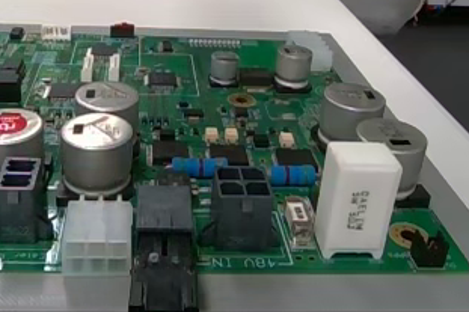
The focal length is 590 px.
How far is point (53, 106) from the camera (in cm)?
19.2
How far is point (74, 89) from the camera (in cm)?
20.2
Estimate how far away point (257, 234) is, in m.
0.132
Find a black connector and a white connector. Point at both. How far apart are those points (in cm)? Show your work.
Black connector: pixel (165, 211), depth ≈ 12.6 cm
White connector: pixel (97, 238), depth ≈ 12.1 cm
Difference across the image ≈ 1.5 cm
Depth difference = 12.6 − 12.1 = 0.5 cm
Total distance = √(difference across the image² + depth difference²) = √(1.5² + 0.5²) = 1.6 cm
